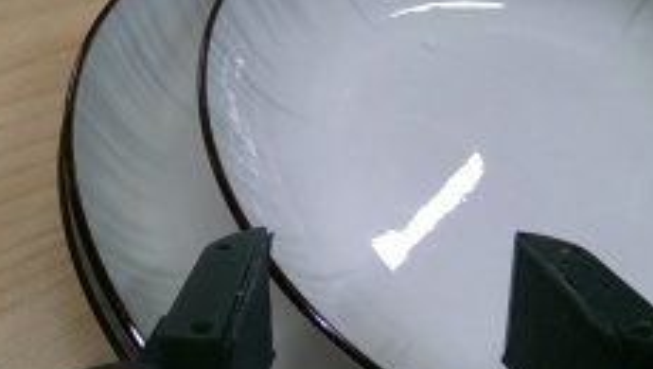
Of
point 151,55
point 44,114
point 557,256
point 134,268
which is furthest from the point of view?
point 44,114

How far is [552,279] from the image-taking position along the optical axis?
83mm

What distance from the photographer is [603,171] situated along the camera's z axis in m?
0.187

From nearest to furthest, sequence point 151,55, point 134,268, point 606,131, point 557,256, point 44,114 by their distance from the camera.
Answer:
1. point 557,256
2. point 134,268
3. point 151,55
4. point 44,114
5. point 606,131

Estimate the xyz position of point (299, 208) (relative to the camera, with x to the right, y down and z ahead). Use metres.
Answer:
(-0.006, 0.006, 0.145)

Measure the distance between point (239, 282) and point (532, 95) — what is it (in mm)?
143

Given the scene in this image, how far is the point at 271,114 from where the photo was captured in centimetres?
15.7

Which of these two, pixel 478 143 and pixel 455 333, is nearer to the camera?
pixel 455 333

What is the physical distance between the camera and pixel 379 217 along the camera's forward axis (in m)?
0.159

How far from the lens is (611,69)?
0.675 ft

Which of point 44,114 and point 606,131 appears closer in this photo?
point 44,114

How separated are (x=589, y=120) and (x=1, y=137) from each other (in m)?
0.169

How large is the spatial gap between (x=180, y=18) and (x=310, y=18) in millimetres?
41

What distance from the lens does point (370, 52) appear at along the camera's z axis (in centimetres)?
18.6

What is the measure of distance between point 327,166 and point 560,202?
7.1 centimetres

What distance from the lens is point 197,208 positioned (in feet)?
0.424

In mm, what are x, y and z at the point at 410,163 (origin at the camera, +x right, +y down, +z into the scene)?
(23, -6, 172)

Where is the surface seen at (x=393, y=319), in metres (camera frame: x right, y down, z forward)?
(0.015, 0.030, 0.136)

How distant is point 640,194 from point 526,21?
0.226ft

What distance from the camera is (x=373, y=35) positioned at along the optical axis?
190 millimetres

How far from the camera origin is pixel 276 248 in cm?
13.1

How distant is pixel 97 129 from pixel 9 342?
5.0 centimetres

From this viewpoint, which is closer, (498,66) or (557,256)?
(557,256)
